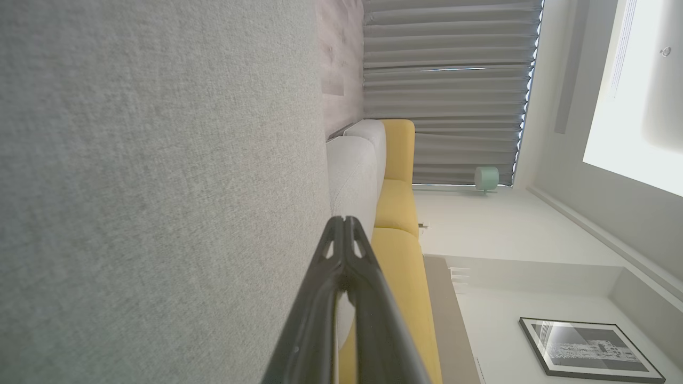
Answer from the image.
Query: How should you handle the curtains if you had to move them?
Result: Grip the fabric gently and slide it sideways.
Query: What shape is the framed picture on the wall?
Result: Rectangular.
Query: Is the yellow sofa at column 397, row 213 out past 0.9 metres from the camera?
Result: yes
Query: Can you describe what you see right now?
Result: I see a living room turned on its side, with a grey fabric surface close to me, a yellow and pale grey sofa, grey curtains, a framed picture on the wall and my dark gripper at the bottom.
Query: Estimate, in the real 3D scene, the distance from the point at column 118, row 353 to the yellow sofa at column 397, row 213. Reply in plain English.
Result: They're about 1.89 metres apart.
